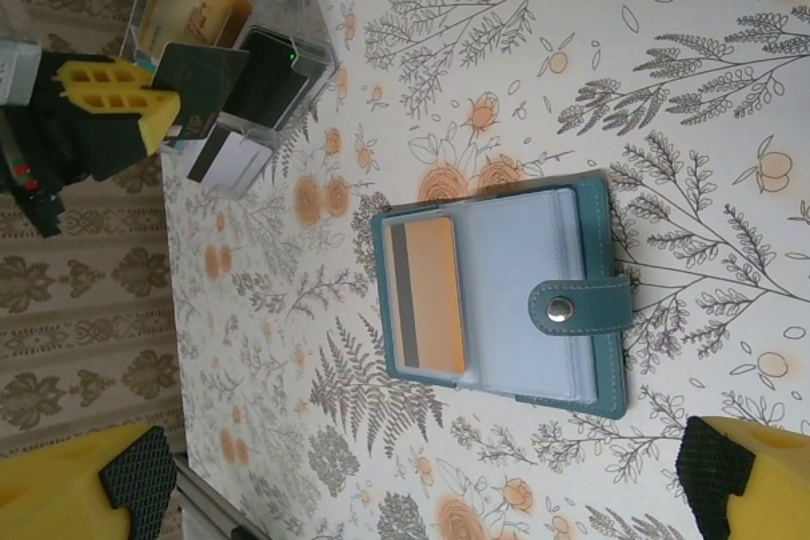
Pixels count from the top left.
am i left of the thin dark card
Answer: no
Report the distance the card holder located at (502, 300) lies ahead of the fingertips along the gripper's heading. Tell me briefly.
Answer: The card holder is 15.1 cm ahead.
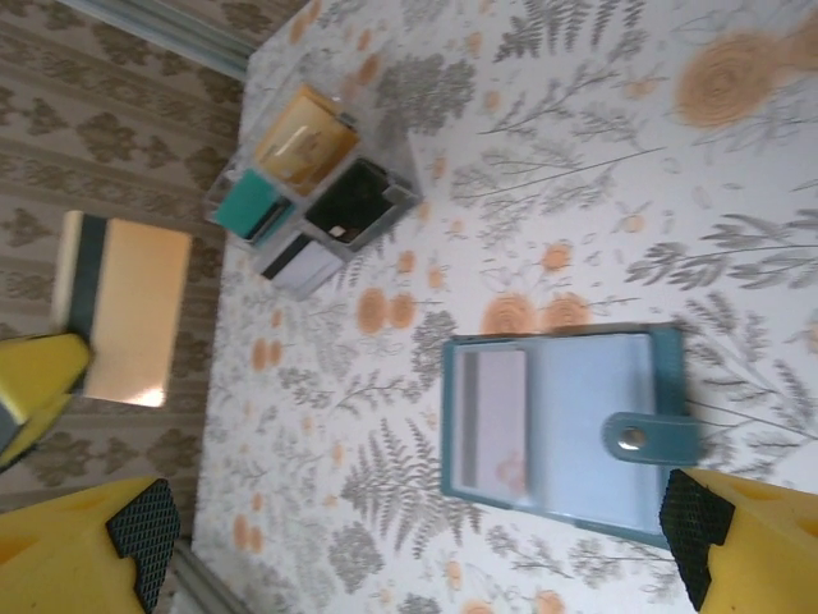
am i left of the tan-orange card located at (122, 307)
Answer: no
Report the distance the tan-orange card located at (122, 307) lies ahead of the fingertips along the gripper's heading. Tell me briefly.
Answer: The tan-orange card located at (122, 307) is 14.0 cm ahead.
